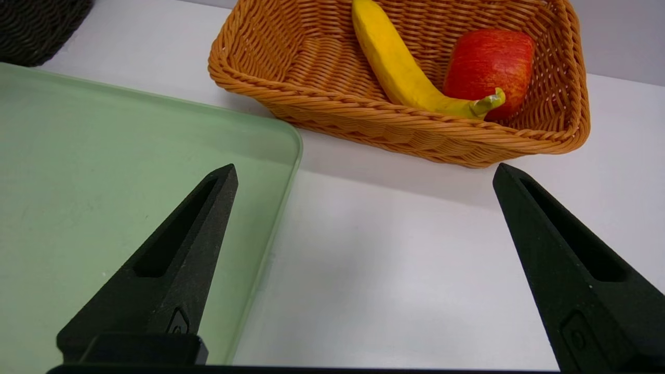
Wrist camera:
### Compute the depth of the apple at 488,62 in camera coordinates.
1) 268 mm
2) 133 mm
1

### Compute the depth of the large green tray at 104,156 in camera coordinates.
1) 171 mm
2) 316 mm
2

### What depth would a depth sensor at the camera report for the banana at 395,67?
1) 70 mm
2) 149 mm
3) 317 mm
3

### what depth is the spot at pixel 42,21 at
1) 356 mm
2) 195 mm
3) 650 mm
1

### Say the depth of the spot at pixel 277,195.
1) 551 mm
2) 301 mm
2

